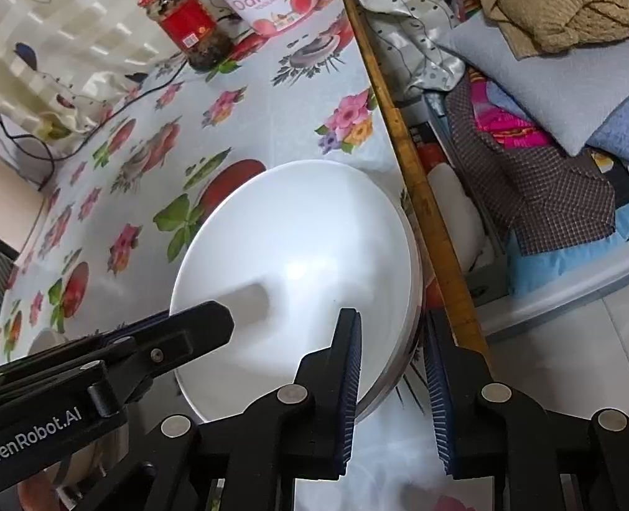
| the point at column 417, row 464 depth from viewpoint (millimetres) | 139 |
| the point at column 235, row 244 range from camera (millimetres) | 179 |
| the point at column 223, row 435 z-depth (millimetres) | 74 |
| estimated depth of the point at column 519, row 187 (millimetres) | 435 |
| direct distance the point at column 468, row 431–the point at column 519, row 187 (millimetres) | 451 |
| deeper of the point at column 534, row 35 and the point at column 599, row 183 | point at column 599, row 183 |
